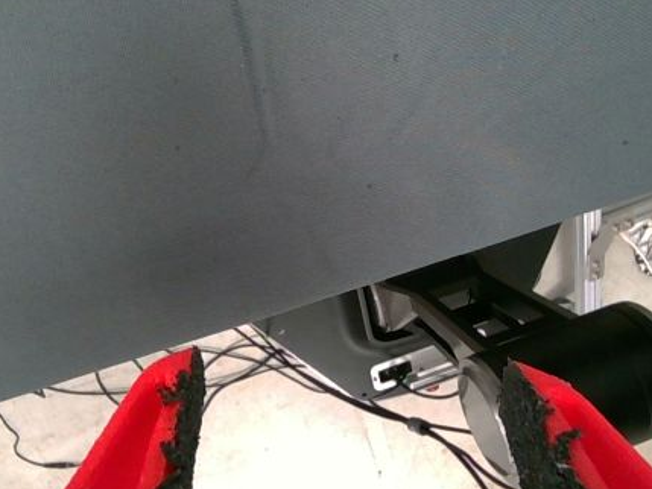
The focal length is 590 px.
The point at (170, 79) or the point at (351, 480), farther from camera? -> Ranking the point at (170, 79) and the point at (351, 480) by depth, the farther comes out as the point at (351, 480).
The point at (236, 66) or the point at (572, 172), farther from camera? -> Ranking the point at (236, 66) and the point at (572, 172) by depth, the farther comes out as the point at (572, 172).
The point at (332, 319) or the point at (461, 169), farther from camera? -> Ranking the point at (332, 319) and the point at (461, 169) by depth, the farther comes out as the point at (332, 319).
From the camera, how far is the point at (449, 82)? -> The z-distance from the camera to the point at (449, 82) is 205 millimeters.
